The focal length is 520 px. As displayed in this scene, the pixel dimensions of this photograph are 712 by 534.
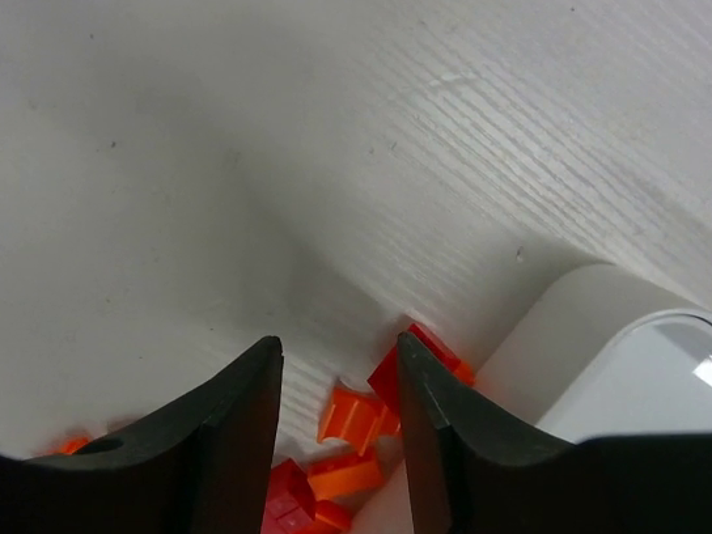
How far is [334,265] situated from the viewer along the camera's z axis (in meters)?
0.155

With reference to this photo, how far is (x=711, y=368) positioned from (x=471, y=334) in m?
0.077

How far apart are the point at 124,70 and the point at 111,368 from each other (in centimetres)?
9.0

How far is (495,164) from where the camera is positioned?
148 millimetres

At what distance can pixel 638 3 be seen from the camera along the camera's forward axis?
0.137 m

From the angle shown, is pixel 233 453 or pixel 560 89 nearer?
pixel 233 453

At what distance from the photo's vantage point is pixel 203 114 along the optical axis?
14.2cm

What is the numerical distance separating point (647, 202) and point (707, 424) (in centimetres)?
7.9

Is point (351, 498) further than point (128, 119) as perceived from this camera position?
Yes

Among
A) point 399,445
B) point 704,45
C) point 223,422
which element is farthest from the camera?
point 399,445

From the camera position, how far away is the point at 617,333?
0.389 feet

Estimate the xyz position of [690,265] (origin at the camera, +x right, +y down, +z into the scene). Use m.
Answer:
(0.103, -0.001, 0.158)

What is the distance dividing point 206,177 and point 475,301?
0.088 metres

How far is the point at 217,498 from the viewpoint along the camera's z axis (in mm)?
78

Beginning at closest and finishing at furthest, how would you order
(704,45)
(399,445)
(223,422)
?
(223,422), (704,45), (399,445)

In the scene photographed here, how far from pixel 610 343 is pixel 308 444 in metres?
0.102

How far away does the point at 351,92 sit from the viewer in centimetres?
14.2

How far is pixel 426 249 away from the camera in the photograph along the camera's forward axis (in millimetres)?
155

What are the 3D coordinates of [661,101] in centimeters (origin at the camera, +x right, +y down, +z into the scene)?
(8.6, -4.6, 14.4)

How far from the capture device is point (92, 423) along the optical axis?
6.62 inches

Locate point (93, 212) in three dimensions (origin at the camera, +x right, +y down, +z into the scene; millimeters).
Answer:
(-76, -16, 149)

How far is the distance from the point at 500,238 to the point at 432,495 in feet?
0.308
